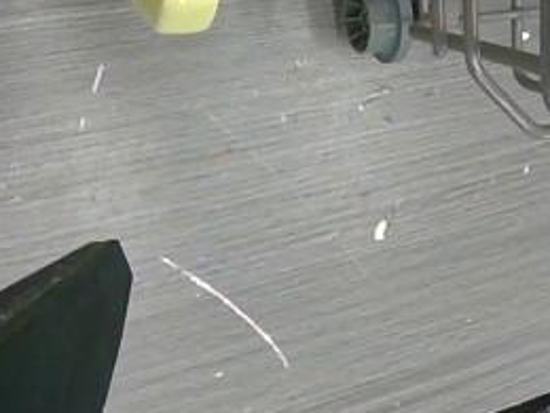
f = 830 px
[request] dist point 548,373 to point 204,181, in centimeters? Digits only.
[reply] 22.1
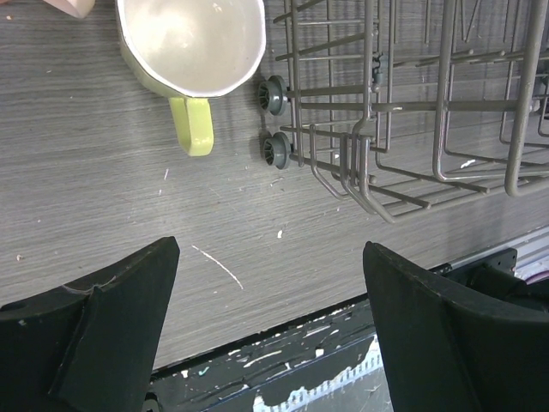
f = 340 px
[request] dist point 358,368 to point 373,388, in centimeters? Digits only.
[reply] 5.8
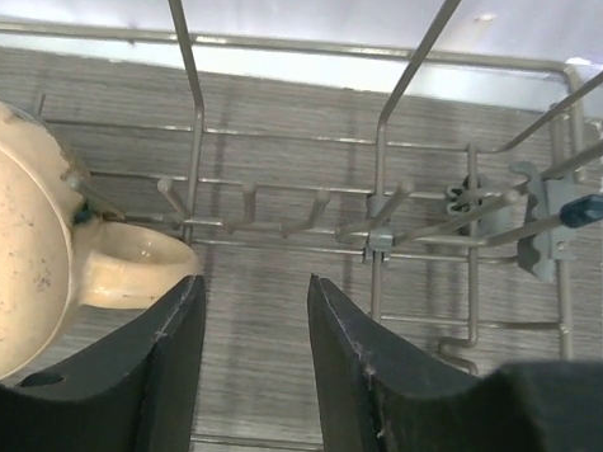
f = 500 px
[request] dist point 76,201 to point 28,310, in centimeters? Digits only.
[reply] 3.8
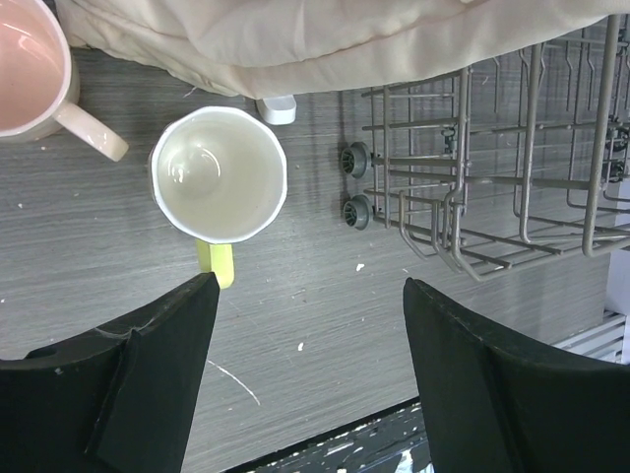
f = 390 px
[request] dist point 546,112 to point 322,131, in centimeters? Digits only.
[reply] 34.6
